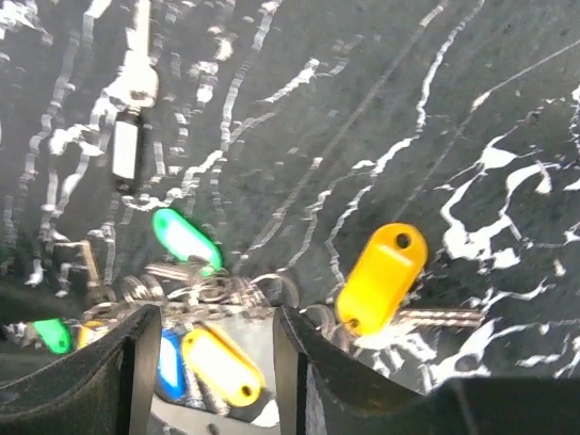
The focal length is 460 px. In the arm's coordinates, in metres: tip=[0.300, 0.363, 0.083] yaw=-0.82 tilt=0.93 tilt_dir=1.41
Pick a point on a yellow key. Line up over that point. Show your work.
Yellow key: at (389, 264)
Going straight down, the gripper lands at: (317, 277)
Error right in the picture ~ 0.035 m
Error up in the picture ~ 0.011 m
Picture right, in the arm's axes = (cos(yaw), sin(yaw)) = (cos(-0.82), sin(-0.82)) = (0.682, -0.731)
Picture up, in the arm's axes = (-sin(yaw), cos(yaw)) = (0.731, 0.682)
Move = error right * picture right + error up * picture up = 0.035 * (0.682, -0.731) + 0.011 * (0.731, 0.682) = (0.032, -0.018) m
Goal = tip + move = (0.300, 0.363) + (0.032, -0.018) = (0.332, 0.345) m
Length of the move = sqrt(0.032**2 + (-0.018)**2) = 0.037 m
Lined up to begin with (within 0.02 m)? 0.037 >= 0.02, so no
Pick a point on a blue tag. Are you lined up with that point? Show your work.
Blue tag: at (170, 371)
Going straight down, the gripper lands at: (317, 277)
Error right in the picture ~ -0.091 m
Error up in the picture ~ -0.067 m
Picture right, in the arm's axes = (cos(yaw), sin(yaw)) = (cos(-0.82), sin(-0.82)) = (0.682, -0.731)
Picture up, in the arm's axes = (-sin(yaw), cos(yaw)) = (0.731, 0.682)
Move = error right * picture right + error up * picture up = -0.091 * (0.682, -0.731) + (-0.067) * (0.731, 0.682) = (-0.111, 0.021) m
Goal = tip + move = (0.300, 0.363) + (-0.111, 0.021) = (0.189, 0.384) m
Length of the move = sqrt((-0.111)**2 + 0.021**2) = 0.113 m
Lined up (within 0.02 m)? 0.113 >= 0.02, so no
